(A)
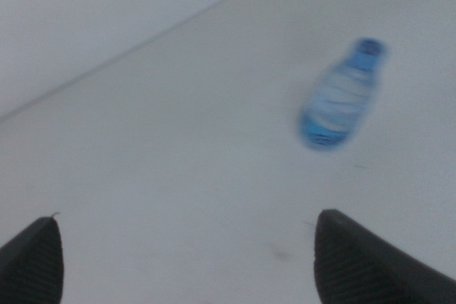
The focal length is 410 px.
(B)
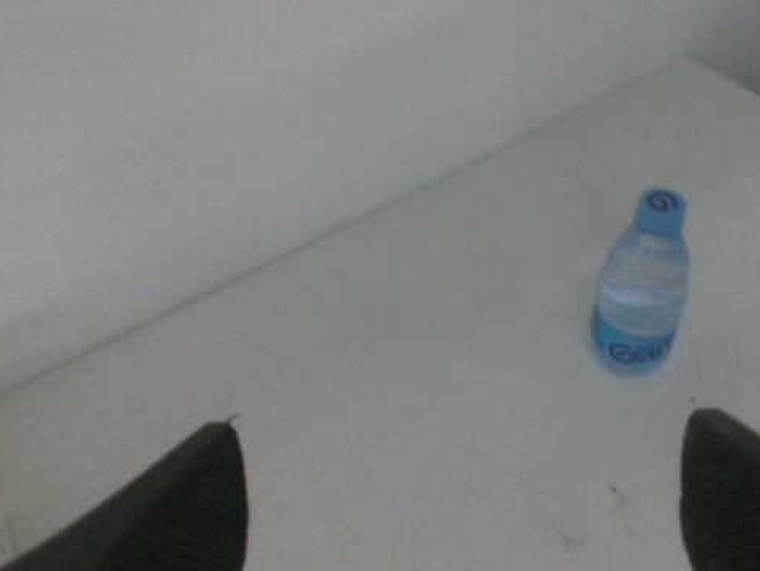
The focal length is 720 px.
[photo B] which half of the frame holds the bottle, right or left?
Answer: right
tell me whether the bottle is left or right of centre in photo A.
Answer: right
